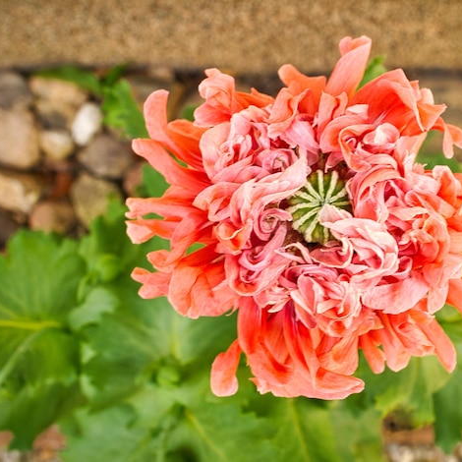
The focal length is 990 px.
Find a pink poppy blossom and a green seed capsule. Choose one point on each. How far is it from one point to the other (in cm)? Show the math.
Pink poppy blossom: pixel (313, 225), depth ≈ 24.0 cm
Green seed capsule: pixel (315, 204), depth ≈ 24.0 cm
Offset in the image plane ≈ 0.5 cm
Depth offset = 24.0 - 24.0 = 0.0 cm
Distance = sqrt(offset in the image plane^2 + depth offset^2) = sqrt(0.5^2 + 0.0^2) = 0.5 cm
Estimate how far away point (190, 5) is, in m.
0.426
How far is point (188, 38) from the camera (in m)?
0.449
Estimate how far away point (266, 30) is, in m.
0.440
